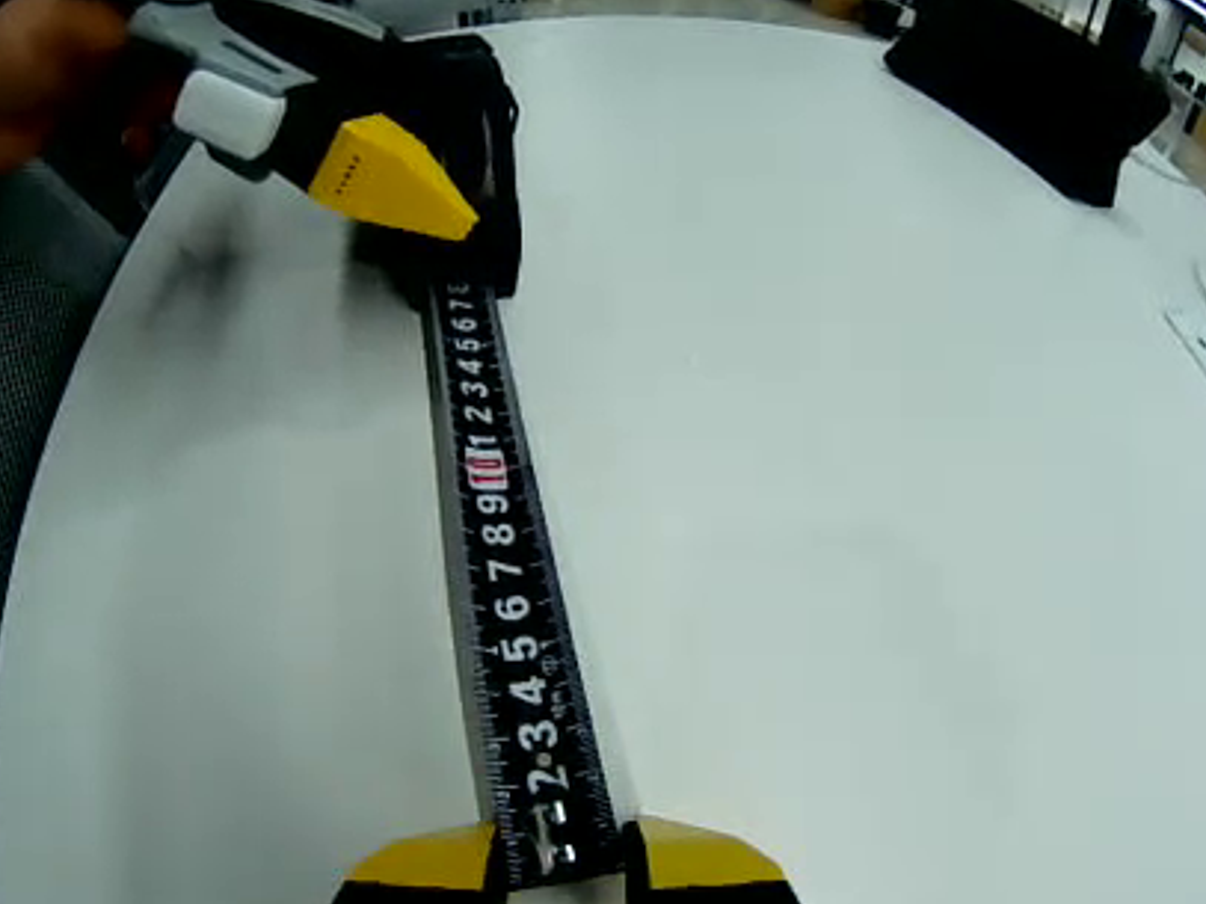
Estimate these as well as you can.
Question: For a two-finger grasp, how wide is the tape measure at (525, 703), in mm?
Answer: That'd be about 25 mm.

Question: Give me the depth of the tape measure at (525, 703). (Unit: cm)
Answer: It's roughly 12.6 cm from the lens.

